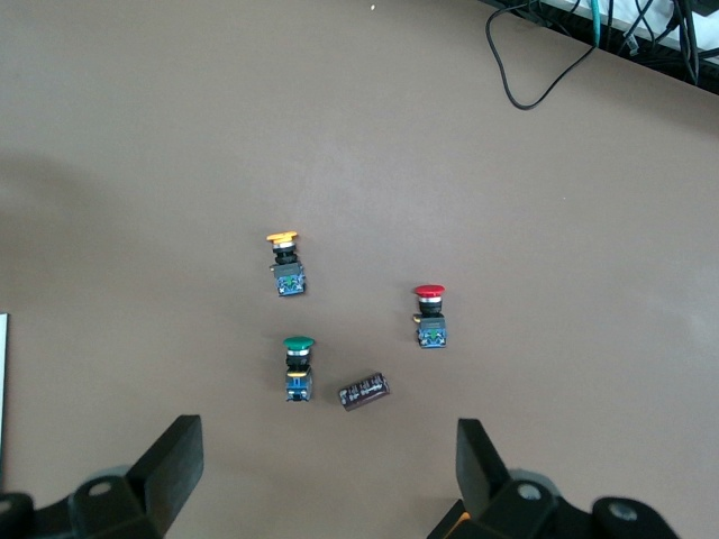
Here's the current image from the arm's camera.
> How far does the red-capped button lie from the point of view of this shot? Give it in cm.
Looks like 55.4 cm.
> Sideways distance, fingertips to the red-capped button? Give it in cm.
Maybe 9.9 cm to the right.
